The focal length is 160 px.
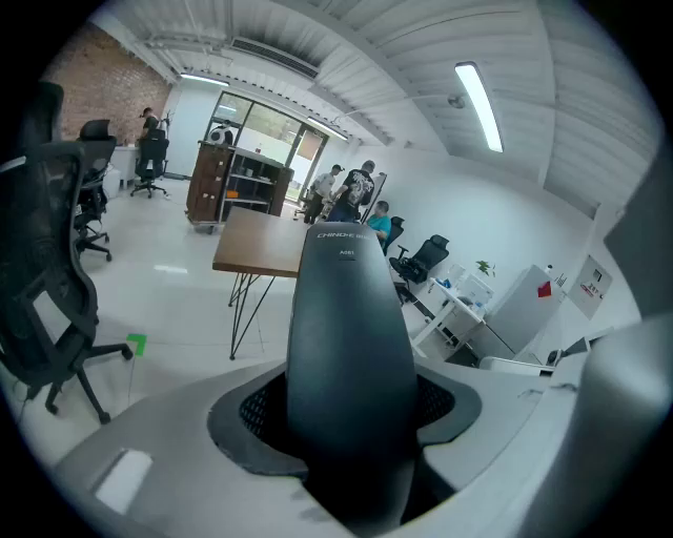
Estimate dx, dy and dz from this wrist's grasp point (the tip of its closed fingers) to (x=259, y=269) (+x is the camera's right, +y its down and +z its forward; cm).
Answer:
(-24.2, -5.4, 32.8)

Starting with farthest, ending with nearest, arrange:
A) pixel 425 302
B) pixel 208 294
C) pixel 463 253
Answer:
pixel 425 302
pixel 463 253
pixel 208 294

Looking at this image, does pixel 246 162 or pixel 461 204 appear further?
pixel 461 204

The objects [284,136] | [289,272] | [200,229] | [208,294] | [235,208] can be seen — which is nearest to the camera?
[289,272]

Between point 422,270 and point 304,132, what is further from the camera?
point 304,132

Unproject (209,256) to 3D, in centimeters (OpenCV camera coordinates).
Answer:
(-121.1, -12.1, 124.8)

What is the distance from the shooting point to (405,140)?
266.8 cm

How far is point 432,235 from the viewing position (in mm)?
2180

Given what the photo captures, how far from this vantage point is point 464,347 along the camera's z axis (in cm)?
112.6

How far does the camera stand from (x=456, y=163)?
6.312 feet

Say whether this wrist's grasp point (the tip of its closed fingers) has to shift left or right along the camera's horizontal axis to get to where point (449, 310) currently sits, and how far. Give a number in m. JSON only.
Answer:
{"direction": "right", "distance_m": 0.981}

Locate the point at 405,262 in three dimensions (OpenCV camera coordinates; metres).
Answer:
(0.935, -0.106, 2.126)

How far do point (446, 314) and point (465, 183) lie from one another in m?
2.054

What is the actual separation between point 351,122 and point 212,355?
4.565 metres

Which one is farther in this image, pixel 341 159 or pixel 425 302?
pixel 341 159

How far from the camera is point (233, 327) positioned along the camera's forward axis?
2.226ft

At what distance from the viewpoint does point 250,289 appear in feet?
3.975

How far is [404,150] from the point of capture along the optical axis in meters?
2.723

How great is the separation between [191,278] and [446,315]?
2.155 m

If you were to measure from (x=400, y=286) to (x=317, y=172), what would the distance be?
13.146 ft

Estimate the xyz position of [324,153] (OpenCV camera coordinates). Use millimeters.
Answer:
(-420, -3408, 4039)

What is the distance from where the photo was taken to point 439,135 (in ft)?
5.594

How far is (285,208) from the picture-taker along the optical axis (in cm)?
381.7

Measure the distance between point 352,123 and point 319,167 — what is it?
1629 mm

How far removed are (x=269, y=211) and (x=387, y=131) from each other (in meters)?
3.049

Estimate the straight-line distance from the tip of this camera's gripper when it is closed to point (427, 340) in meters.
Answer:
2.022

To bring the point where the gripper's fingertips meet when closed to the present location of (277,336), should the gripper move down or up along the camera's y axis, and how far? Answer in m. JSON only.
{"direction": "down", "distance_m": 0.401}
